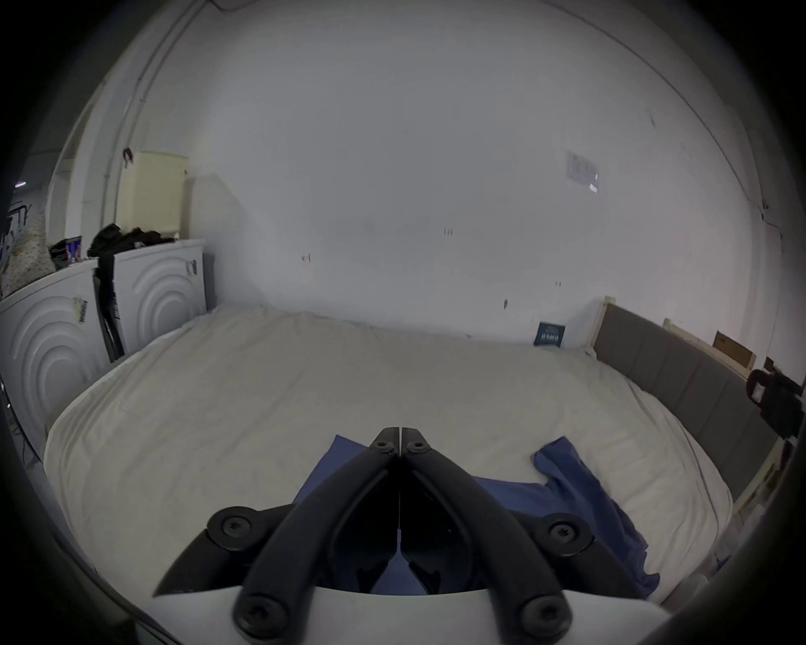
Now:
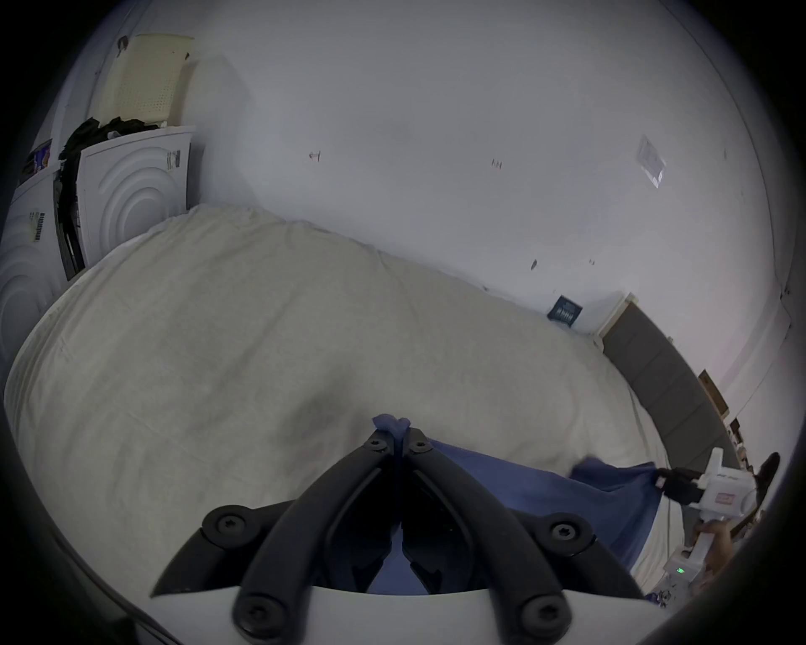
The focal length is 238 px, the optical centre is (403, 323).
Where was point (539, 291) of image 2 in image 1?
[518, 324]
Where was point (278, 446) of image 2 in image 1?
[287, 463]
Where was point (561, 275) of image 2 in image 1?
[534, 304]
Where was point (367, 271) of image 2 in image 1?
[359, 343]
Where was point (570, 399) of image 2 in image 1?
[558, 410]
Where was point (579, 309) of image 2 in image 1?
[562, 328]
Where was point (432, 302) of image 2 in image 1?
[414, 357]
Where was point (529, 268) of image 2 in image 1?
[502, 307]
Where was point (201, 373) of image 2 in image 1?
[234, 421]
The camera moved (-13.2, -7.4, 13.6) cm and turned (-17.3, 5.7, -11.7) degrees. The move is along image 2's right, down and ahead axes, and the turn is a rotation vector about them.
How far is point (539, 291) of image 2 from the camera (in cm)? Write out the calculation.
Match in image 1: (518, 324)
Lens distortion: too large to triangulate
Depth by eye ≈ 97.3 cm
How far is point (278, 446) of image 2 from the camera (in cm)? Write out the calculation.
Match in image 1: (287, 463)
Lens distortion: too large to triangulate
Depth by eye ≈ 27.9 cm
